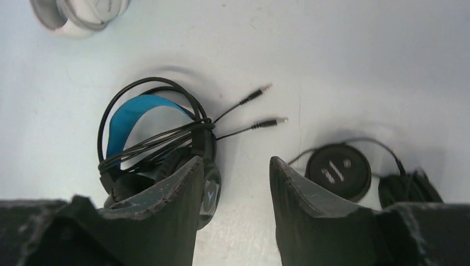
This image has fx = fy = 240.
When a scanner sweeps this picture from top to bottom, does it reach the earcup located at (x=180, y=155) later than the white headphones located at (x=72, y=18)?
Yes.

Copying the photo's arrangement of the earcup located at (x=180, y=155) and the white headphones located at (x=72, y=18) onto a shelf, which side would the white headphones located at (x=72, y=18) occupy, left or right?
Left.

From the camera's view, is it untrue that the earcup located at (x=180, y=155) is not to the right of the white headphones located at (x=72, y=18)?
Yes.

